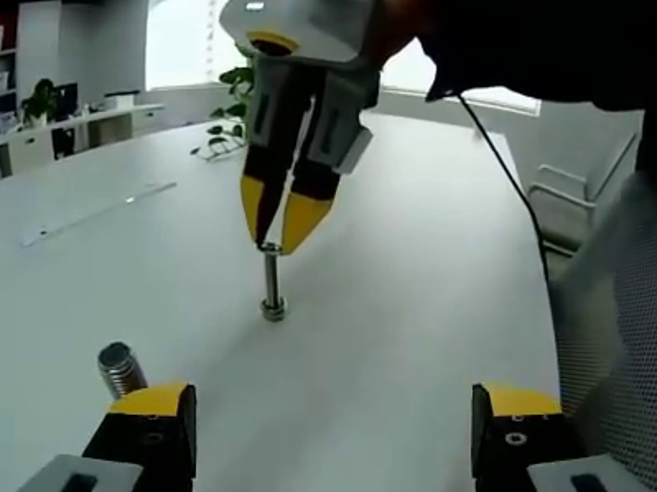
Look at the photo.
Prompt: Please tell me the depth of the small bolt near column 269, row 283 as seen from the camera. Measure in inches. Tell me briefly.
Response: Close to 10.0 in.

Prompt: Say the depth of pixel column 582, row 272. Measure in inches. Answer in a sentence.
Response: I'd estimate 11.0 in.

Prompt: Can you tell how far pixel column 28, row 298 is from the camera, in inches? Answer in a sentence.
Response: Pixel column 28, row 298 sits about 9.6 in away.

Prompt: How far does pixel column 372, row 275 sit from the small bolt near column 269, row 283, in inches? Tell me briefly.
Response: About 4.5 in, straight-line.

